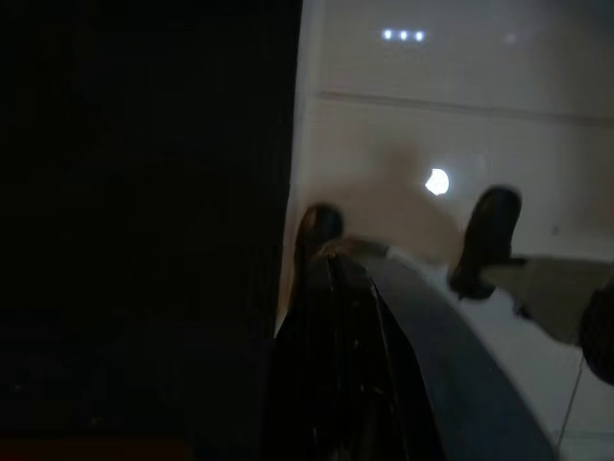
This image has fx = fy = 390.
Looking at the point at x=356, y=287 and the point at x=336, y=154, the one further back is the point at x=336, y=154.
Measured from the camera, the point at x=268, y=206 is 60.0 cm away.
In this image, the point at x=581, y=388 is behind the point at x=381, y=103 by roughly 11.1 cm.
From the viewpoint of this photo, the point at x=283, y=244 is 60.9 cm away.
The range from the camera to the point at x=313, y=32 is 55.6 cm.
